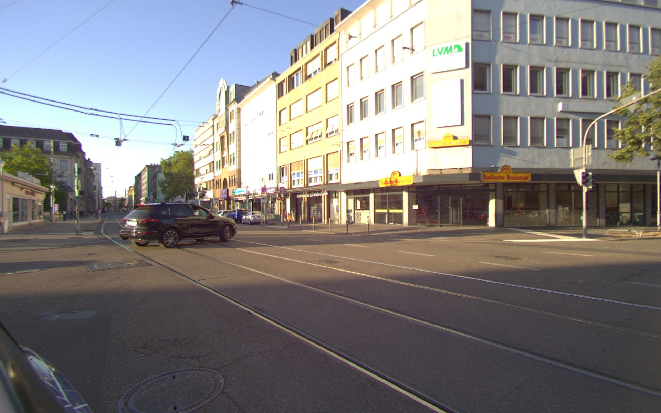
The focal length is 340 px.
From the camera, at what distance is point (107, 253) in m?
12.2

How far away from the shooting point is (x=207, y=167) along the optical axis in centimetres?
6643

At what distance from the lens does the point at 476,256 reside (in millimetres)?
10250

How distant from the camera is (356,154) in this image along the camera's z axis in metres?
27.4

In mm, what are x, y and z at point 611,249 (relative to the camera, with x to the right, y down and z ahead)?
(9861, 1485, 11814)

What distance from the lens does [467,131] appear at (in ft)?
66.6

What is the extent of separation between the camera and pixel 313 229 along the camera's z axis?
1068 inches

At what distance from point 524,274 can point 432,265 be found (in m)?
2.02

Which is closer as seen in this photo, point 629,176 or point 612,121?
point 629,176

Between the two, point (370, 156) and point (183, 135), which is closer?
point (183, 135)

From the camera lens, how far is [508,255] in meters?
10.5

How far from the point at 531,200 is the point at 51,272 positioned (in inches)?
1173

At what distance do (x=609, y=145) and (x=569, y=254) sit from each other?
644 inches

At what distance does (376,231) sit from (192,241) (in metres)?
11.6

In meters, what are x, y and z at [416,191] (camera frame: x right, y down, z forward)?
(6.00, -0.87, 22.54)

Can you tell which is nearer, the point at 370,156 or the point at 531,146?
the point at 531,146

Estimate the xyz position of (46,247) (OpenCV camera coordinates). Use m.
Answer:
(-11.95, 1.76, 14.71)

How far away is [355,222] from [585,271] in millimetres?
20550

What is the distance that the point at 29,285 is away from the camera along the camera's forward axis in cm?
690

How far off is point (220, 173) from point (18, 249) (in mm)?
45308

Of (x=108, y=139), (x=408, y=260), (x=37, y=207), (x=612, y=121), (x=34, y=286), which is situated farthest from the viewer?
(x=37, y=207)

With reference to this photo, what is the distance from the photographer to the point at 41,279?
24.6ft

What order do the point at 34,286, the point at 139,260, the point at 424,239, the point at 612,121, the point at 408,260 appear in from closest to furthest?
the point at 34,286 < the point at 408,260 < the point at 139,260 < the point at 424,239 < the point at 612,121
